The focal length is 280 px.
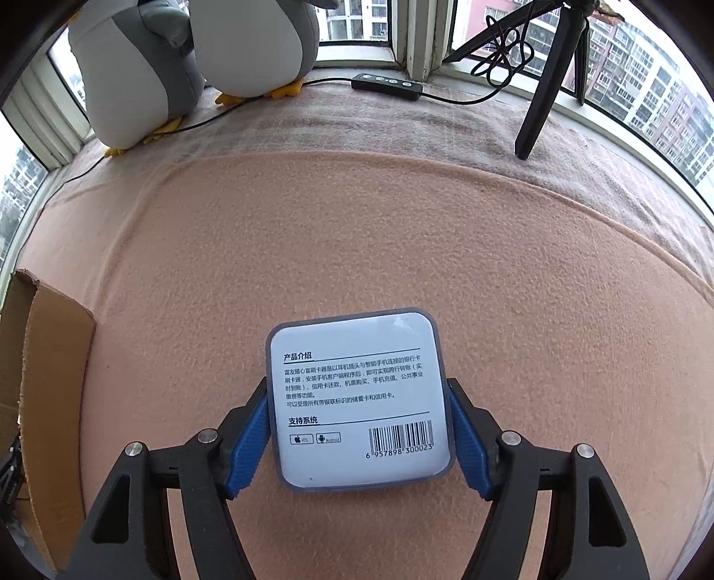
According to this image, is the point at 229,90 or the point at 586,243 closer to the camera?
the point at 586,243

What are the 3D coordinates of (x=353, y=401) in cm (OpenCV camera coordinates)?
(-0.2, 3.4, 9.8)

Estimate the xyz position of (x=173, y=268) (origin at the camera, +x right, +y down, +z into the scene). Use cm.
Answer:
(-12.2, -2.7, 15.0)

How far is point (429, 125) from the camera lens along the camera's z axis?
0.18m

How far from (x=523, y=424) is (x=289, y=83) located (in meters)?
0.34

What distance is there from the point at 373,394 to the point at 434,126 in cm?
20.8

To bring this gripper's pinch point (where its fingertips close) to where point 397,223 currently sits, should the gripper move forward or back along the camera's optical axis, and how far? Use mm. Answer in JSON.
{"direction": "forward", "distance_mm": 22}

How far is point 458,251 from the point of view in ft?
0.47

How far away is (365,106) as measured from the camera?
196mm

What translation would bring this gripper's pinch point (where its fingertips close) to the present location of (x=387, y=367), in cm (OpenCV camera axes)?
(0.9, -1.5, -2.8)

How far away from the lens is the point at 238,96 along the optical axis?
0.20m

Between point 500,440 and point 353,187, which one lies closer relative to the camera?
point 500,440

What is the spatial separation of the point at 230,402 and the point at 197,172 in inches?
7.22

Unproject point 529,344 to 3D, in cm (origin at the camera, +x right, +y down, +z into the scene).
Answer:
(9.0, 1.9, 12.6)

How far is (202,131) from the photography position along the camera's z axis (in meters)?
0.20

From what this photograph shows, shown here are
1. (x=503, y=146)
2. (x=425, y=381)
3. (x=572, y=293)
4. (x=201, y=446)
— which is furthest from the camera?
(x=503, y=146)

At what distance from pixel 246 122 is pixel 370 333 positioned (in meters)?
0.24

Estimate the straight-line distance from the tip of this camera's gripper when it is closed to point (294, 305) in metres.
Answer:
0.05

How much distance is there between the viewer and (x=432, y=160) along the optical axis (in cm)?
16.7

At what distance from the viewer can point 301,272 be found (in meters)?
0.14

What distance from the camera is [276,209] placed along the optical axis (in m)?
0.16

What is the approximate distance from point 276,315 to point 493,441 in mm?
113

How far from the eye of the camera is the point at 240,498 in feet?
0.35

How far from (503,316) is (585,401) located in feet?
0.25

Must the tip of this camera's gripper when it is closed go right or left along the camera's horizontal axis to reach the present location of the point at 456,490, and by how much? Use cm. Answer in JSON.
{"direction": "right", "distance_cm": 4.6}

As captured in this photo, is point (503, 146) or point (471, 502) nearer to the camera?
point (471, 502)

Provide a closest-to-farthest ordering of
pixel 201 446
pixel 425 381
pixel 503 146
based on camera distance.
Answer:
pixel 201 446 < pixel 425 381 < pixel 503 146
